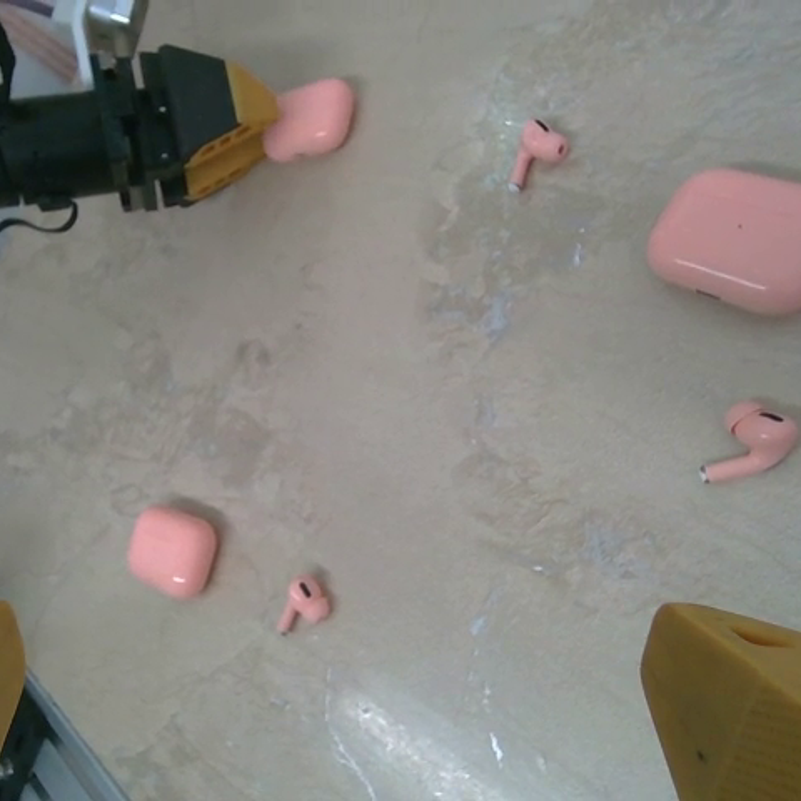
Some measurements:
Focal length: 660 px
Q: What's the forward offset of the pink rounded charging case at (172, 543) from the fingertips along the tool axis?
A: 21 centimeters
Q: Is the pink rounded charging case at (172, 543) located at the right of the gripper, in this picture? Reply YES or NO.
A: NO
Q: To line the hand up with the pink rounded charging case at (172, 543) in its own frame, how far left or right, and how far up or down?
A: left by 9 centimeters and down by 16 centimeters
